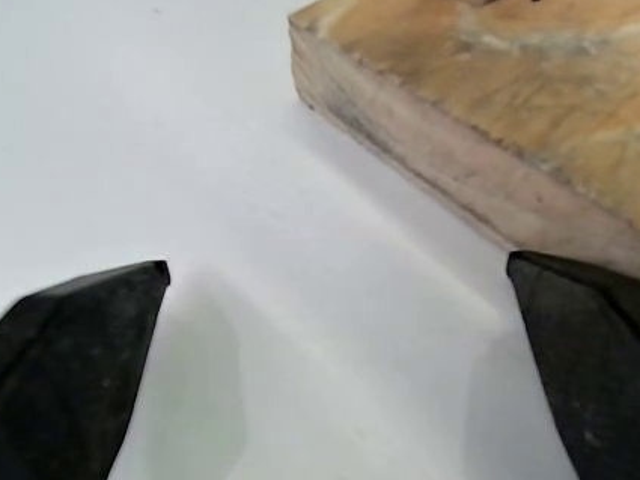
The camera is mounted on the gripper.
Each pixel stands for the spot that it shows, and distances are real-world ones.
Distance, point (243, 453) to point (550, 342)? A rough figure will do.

approx. 6 cm

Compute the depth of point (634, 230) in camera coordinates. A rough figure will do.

approx. 8 cm

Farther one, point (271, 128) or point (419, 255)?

point (271, 128)

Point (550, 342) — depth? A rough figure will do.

approx. 8 cm

